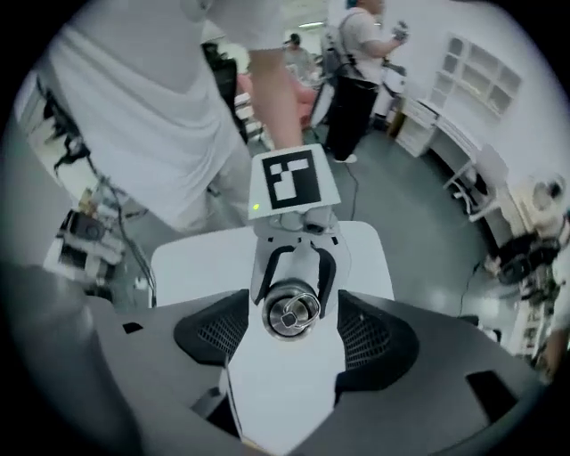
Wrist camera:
Is the spot at (299, 205) or is the spot at (197, 211) the farther one from the camera?
(a) the spot at (197, 211)
(b) the spot at (299, 205)
Answer: a
Report the depth value at the spot at (387, 134).
(a) 0.850m
(b) 1.665m
(c) 3.263m
(d) 6.392m
Answer: b
How far does the spot at (292, 238) lie from the point of view of this shot?
(a) 0.152m
(b) 0.326m
Answer: a
